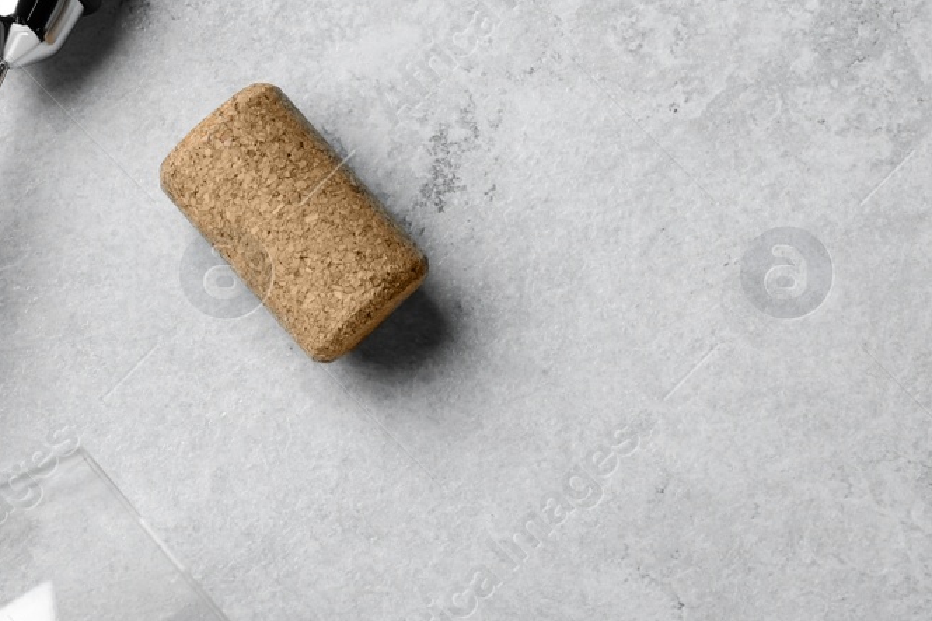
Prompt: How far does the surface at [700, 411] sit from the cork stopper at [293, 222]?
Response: 7.4 centimetres

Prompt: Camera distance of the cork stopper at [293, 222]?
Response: 35.4 centimetres

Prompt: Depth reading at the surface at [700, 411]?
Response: 37.3 centimetres

